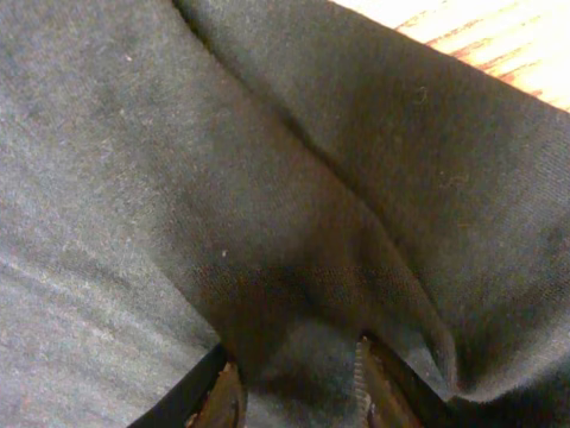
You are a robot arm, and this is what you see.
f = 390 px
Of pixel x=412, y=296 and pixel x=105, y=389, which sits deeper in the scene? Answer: It would be pixel x=105, y=389.
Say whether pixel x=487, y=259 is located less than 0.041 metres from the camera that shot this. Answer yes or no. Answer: no
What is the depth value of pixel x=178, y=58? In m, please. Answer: Approximately 0.080 metres.
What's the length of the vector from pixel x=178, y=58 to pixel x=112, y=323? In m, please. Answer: I'd say 0.074 metres.
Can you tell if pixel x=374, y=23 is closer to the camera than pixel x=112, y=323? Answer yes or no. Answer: yes
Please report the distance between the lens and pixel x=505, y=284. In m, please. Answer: I'd estimate 0.089 metres.
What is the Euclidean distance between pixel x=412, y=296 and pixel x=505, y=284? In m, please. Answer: They're about 0.022 metres apart.
